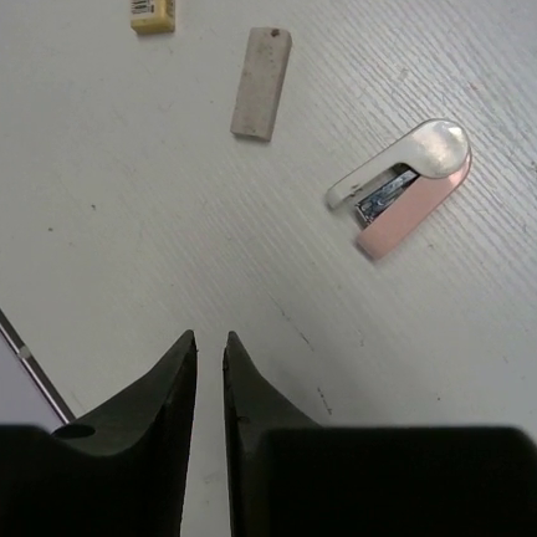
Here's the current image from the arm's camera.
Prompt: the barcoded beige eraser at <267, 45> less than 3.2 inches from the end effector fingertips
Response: No.

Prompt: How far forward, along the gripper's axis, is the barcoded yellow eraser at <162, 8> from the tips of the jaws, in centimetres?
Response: The barcoded yellow eraser at <162, 8> is 19.9 centimetres ahead.

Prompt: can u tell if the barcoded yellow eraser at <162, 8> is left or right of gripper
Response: The answer is left.

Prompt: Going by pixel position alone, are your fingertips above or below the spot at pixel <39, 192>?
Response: In the photo, the fingertips are below the spot at pixel <39, 192>.

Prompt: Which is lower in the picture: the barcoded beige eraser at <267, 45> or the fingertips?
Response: In the picture, the fingertips appear lower than the barcoded beige eraser at <267, 45>.

